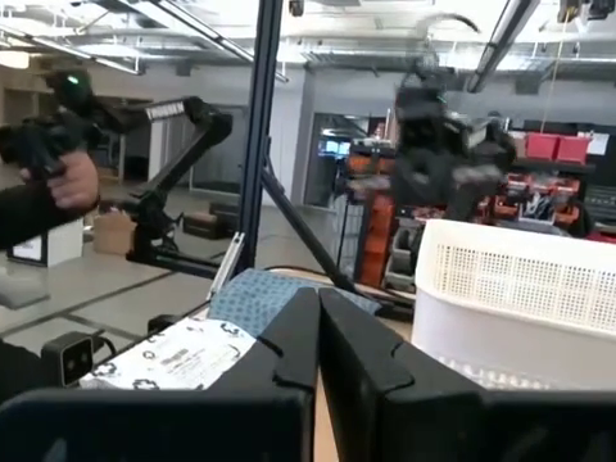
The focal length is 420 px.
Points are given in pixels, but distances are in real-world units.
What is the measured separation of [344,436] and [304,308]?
0.026m

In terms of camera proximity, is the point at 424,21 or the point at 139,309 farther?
the point at 424,21

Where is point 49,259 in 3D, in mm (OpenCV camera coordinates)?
(-1754, 196, 2664)

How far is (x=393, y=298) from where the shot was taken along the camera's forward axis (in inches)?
30.20

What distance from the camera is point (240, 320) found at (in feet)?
1.859

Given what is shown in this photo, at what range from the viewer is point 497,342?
0.521 feet

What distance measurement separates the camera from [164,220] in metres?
0.844

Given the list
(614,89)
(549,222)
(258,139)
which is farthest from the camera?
(614,89)

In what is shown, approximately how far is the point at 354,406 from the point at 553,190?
2140 millimetres

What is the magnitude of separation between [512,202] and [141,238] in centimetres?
172.1

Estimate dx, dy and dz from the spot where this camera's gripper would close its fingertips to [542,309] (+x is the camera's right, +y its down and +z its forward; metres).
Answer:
(0.219, 0.056, 0.300)

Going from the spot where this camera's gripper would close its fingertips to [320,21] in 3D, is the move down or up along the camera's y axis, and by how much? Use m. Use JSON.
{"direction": "up", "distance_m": 2.019}

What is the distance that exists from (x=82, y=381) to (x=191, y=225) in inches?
132.80

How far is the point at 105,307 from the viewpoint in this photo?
2305mm

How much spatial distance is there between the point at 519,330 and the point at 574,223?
6.909 ft

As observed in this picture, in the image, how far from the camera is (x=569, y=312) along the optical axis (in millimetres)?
403

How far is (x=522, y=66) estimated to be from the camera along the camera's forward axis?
12.720 feet

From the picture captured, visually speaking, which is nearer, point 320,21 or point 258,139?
point 258,139

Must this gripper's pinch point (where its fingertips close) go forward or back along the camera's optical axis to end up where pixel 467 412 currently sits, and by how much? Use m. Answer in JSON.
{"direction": "back", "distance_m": 0.071}

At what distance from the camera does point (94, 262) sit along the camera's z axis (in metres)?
2.999

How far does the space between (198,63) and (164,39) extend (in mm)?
435

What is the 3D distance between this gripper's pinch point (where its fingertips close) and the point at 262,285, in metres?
0.550

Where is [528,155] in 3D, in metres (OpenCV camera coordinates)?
(0.974, -0.334, 1.927)

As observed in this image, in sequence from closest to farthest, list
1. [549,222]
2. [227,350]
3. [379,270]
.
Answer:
[227,350] → [549,222] → [379,270]

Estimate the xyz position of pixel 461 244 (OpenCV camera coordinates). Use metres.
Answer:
(0.149, 0.013, 0.420)

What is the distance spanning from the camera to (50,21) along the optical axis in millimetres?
4114

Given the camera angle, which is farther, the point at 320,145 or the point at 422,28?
the point at 320,145
